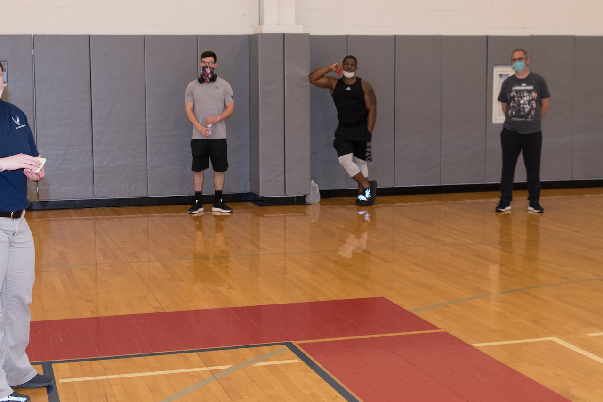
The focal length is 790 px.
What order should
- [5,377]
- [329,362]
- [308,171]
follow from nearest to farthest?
[5,377]
[329,362]
[308,171]

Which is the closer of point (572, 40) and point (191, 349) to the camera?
point (191, 349)

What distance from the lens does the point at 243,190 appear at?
11003mm

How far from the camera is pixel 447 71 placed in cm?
1165

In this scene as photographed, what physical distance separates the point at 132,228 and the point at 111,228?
0.24 metres

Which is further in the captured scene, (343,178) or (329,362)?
(343,178)

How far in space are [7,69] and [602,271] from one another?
7318 millimetres

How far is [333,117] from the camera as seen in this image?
11187 millimetres

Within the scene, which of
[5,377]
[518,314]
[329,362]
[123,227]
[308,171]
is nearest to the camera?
[5,377]

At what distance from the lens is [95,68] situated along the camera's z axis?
10.2 m

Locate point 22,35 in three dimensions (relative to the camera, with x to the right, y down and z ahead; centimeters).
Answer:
(-356, -212, 989)

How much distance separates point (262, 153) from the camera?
10.5 m

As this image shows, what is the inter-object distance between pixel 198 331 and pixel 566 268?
11.3 feet

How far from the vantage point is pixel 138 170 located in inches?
414

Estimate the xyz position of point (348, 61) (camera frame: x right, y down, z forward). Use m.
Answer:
(0.59, -1.76, 10.03)

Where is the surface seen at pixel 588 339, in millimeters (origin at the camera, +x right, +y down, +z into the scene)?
(1763, 853, 4959)

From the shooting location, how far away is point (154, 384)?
4147 mm

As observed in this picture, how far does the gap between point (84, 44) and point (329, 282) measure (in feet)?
18.1

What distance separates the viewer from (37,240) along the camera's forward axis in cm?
805

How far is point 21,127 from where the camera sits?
3.75 metres

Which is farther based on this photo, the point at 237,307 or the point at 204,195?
the point at 204,195

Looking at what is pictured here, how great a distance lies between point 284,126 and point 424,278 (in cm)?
453

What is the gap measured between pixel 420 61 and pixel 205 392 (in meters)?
8.33
